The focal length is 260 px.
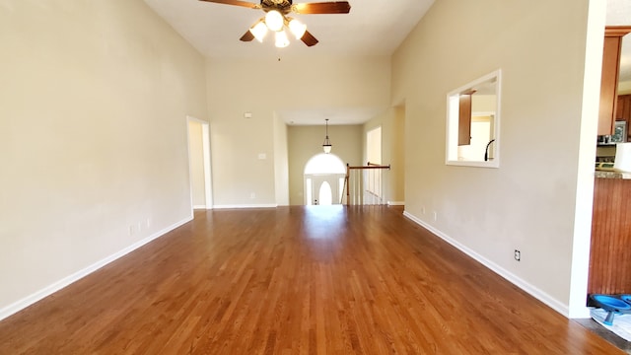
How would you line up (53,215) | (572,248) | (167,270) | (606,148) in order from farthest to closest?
(606,148), (167,270), (53,215), (572,248)

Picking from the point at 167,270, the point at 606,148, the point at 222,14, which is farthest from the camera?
the point at 606,148

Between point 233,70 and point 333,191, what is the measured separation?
678 cm

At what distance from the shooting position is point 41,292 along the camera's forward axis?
2.35 metres

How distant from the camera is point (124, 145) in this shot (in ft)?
11.3

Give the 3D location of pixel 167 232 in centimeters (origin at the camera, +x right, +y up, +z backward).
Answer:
(-249, -92, -442)

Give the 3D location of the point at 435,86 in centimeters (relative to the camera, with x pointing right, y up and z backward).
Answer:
(186, 141, -409)

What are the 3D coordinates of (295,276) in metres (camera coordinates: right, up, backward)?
(-0.21, -1.02, -2.72)

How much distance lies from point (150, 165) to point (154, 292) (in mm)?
2225

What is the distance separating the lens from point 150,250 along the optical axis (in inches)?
140

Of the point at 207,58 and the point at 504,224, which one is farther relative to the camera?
the point at 207,58

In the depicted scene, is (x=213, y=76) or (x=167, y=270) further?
(x=213, y=76)

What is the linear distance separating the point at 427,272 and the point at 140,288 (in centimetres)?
287

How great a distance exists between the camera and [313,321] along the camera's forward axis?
1965mm

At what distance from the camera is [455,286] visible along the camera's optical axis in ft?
8.13

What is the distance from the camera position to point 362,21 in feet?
14.9

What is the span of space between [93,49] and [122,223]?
207 centimetres

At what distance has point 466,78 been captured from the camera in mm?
3242

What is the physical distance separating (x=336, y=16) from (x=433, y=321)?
4485 millimetres

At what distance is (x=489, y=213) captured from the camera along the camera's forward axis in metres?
2.84

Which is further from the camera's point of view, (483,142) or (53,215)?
(483,142)

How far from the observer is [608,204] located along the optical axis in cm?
209

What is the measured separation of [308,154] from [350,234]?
6.86 metres
